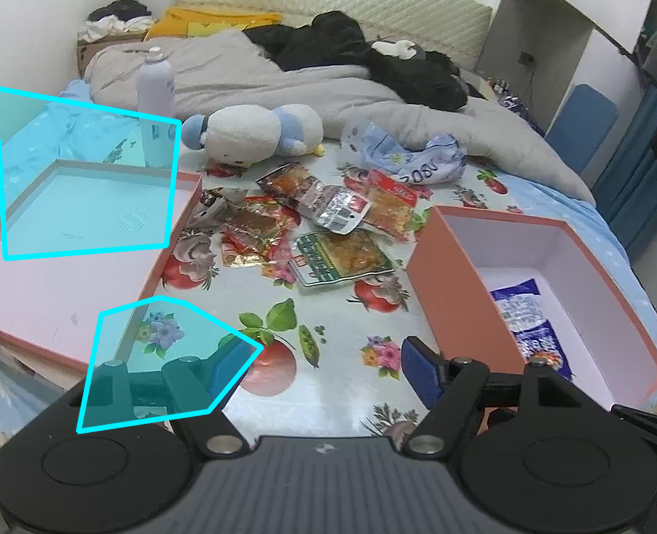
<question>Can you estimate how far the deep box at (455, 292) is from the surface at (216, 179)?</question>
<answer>Roughly 43.1 centimetres</answer>
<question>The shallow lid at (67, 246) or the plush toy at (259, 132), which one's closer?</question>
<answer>The shallow lid</answer>
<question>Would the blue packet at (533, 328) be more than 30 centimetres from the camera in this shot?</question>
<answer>Yes</answer>
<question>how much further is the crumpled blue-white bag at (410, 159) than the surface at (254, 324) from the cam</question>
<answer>Roughly 29.9 centimetres</answer>
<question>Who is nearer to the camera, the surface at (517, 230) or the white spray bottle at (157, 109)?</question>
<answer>The white spray bottle at (157, 109)</answer>
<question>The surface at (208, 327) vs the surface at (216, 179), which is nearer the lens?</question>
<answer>The surface at (208, 327)</answer>
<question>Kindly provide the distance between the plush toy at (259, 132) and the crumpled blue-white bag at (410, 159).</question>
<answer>Roughly 32.7 centimetres</answer>
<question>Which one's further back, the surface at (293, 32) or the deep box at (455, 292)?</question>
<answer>The surface at (293, 32)</answer>
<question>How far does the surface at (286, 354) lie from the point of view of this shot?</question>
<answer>Roughly 36.9 centimetres</answer>
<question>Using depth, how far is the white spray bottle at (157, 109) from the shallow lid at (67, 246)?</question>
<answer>Roughly 24.4 centimetres</answer>
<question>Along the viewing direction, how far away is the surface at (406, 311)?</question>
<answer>Roughly 45.1 centimetres</answer>
